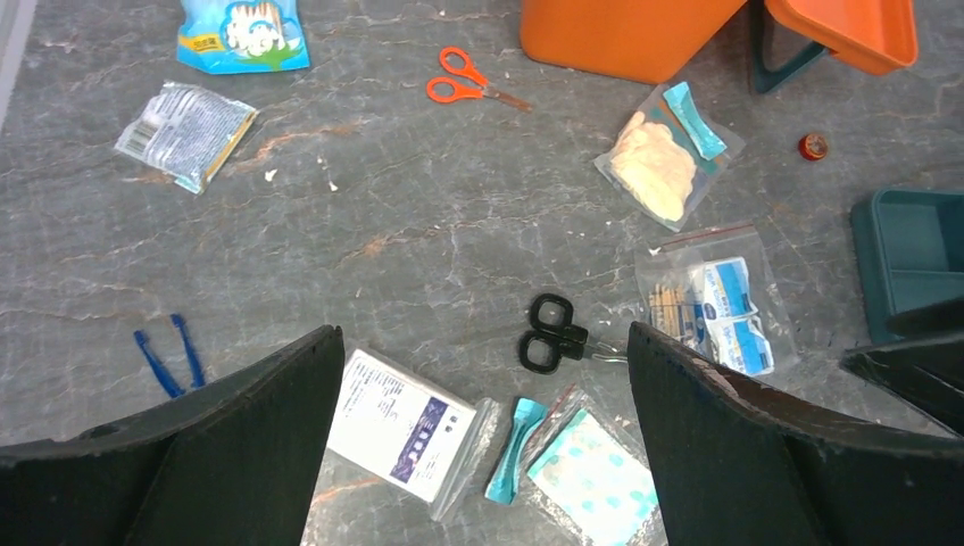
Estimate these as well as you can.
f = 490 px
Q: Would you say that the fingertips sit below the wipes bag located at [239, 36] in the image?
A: yep
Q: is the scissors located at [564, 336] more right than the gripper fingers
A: yep
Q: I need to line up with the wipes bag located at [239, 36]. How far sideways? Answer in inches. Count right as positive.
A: -7.5
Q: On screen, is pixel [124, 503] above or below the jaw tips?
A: below
